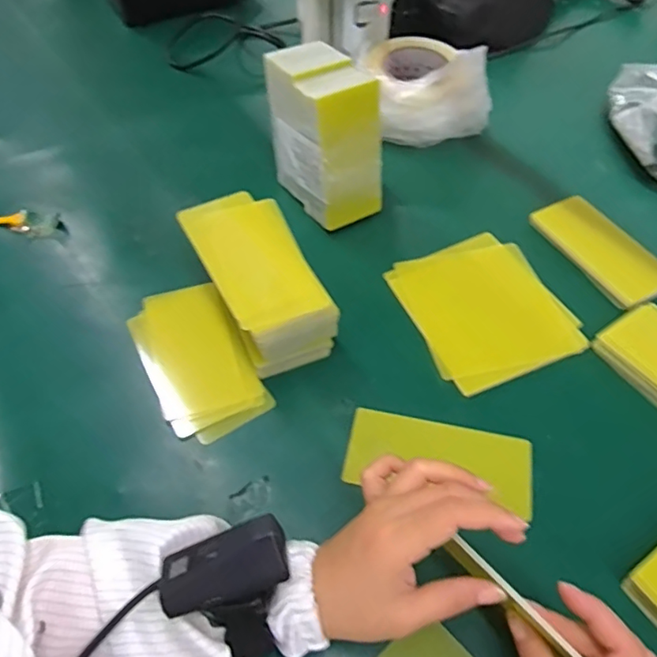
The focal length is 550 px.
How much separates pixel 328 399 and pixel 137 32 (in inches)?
29.16

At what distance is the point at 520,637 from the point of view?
0.324 metres

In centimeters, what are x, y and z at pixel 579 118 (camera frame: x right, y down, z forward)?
(32.5, -27.2, 70.8)

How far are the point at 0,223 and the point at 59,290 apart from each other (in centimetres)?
12.4

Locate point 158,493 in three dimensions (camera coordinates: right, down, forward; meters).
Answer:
(-0.129, 0.125, 0.414)

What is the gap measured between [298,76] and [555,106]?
39.3 centimetres

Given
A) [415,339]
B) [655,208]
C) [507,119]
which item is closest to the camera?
[415,339]

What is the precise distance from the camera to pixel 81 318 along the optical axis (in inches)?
20.31

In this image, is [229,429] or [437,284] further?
[437,284]

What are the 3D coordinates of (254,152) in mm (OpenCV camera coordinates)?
(-91, -216, 670)

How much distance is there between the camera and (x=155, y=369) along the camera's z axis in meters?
0.477

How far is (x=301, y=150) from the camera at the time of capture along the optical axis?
557mm

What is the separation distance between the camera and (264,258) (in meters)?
0.462

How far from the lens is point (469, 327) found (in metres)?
0.509

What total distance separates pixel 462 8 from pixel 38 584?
0.842 m

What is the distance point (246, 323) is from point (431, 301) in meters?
0.196

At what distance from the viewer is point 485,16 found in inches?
31.78

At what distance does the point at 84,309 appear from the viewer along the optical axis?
1.713 feet

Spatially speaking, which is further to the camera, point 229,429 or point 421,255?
point 421,255

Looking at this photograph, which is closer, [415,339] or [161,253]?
[415,339]

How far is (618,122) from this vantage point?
679 mm

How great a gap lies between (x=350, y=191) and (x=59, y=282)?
0.303 meters

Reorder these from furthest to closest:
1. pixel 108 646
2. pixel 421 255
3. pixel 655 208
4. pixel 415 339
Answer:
1. pixel 655 208
2. pixel 421 255
3. pixel 415 339
4. pixel 108 646
